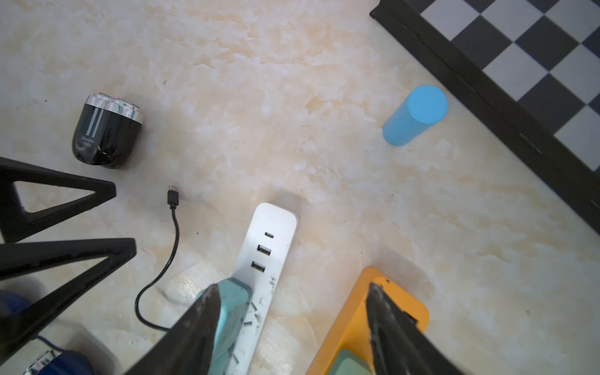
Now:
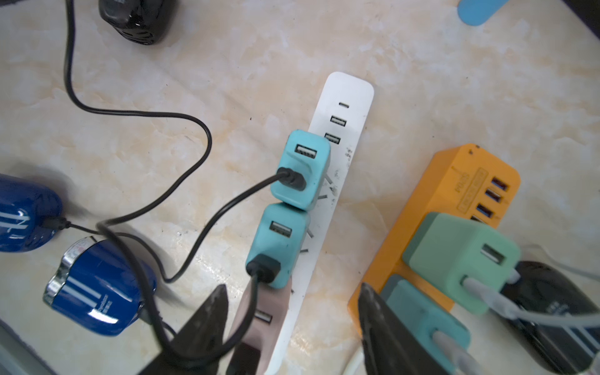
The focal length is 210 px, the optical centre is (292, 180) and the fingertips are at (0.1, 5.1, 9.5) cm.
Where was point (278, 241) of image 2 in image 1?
out of view
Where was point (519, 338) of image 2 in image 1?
out of view
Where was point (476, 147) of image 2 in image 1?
[386, 280]
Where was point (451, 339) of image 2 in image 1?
out of view
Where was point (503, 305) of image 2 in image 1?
out of view
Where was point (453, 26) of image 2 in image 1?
[379, 146]
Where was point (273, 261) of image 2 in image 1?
out of view
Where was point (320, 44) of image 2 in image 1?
[260, 164]
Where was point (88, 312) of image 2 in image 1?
out of view
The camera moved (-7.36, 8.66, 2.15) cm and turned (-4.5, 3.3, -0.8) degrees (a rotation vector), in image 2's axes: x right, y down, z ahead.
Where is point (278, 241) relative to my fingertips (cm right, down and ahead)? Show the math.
Match in image 1: out of view, so can't triangulate
Depth by eye ≈ 11.5 cm
Right of the camera ≈ -0.8 cm
Down from the camera ≈ 3.1 cm
From the fingertips = (right, down, depth) - fingertips = (-0.8, 3.1, 11.5) - (0.1, 5.1, 9.5) = (-0.9, -2.0, 2.0) cm
Between the fingers? no
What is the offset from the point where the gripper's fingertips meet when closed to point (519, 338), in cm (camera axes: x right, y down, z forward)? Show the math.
Match in image 1: out of view, so can't triangulate
Depth by eye ≈ 16.9 cm
Right of the camera ≈ 18.2 cm
Down from the camera ≈ 11.9 cm
From the fingertips = (right, down, depth) - fingertips = (18.2, 11.9, 16.9) - (0.1, 5.1, 9.5) = (18.1, 6.8, 7.4) cm
Between the fingers? no
